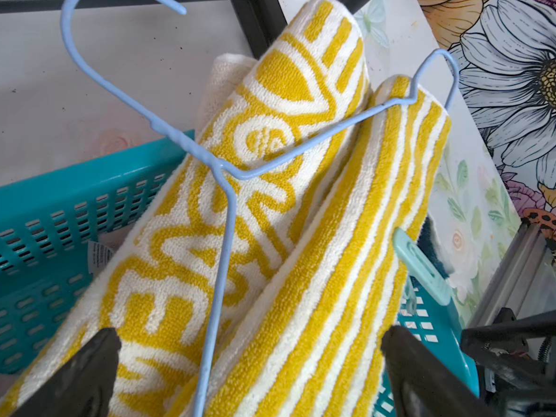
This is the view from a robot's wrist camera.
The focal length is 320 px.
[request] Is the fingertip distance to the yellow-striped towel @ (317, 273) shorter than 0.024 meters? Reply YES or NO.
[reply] NO.
